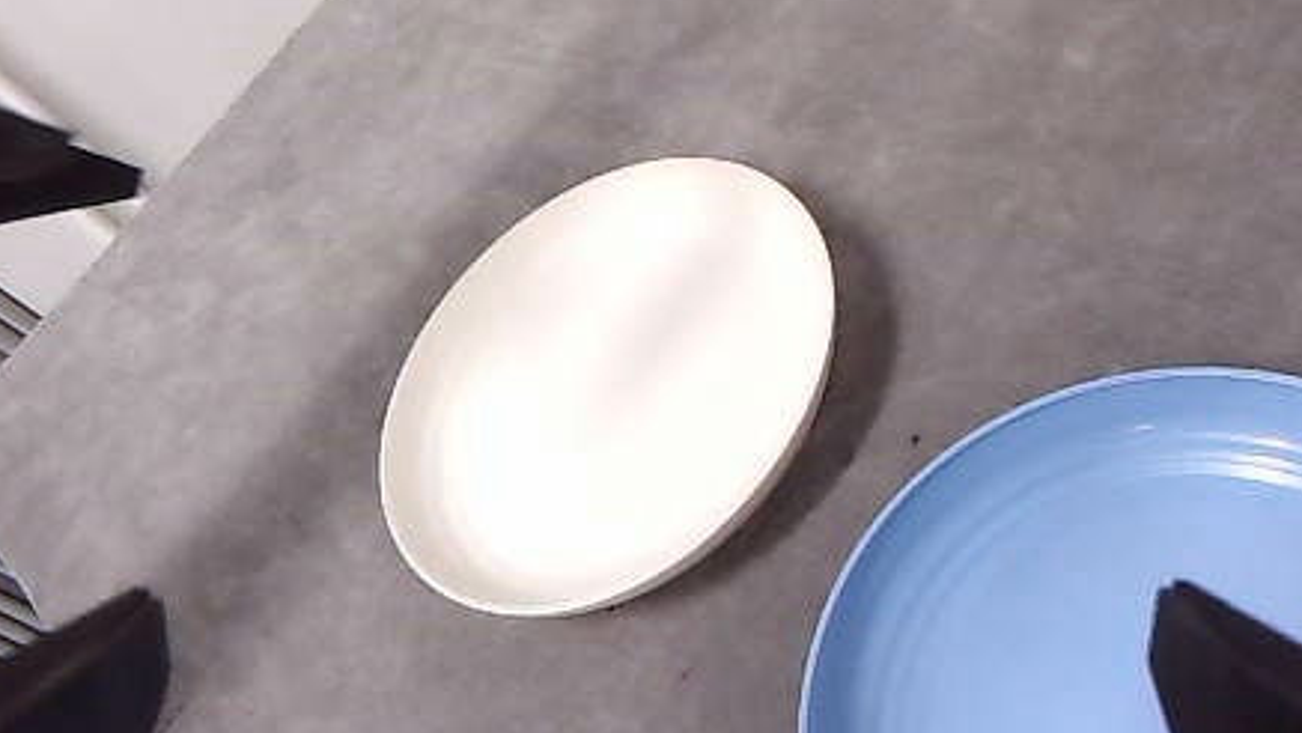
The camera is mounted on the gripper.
Query: Please work out how wide the white plate near <609, 379> is. Measure in mm.
Result: 199 mm
Query: In this image, which is closer: the blue plate near <1038, 668> or the white plate near <609, 379>?
Result: the blue plate
